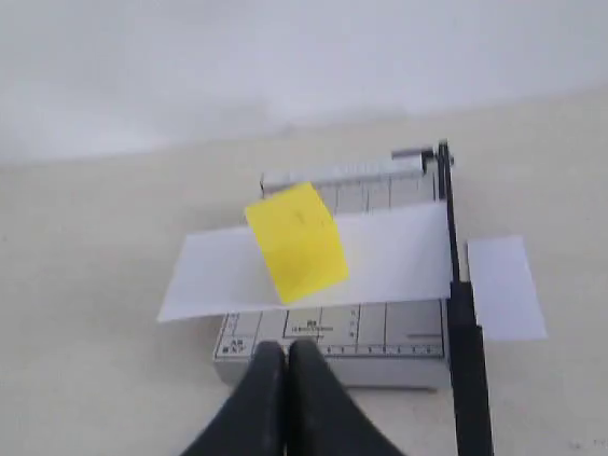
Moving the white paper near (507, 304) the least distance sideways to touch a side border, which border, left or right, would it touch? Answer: Right.
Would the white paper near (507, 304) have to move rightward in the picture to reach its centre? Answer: No.
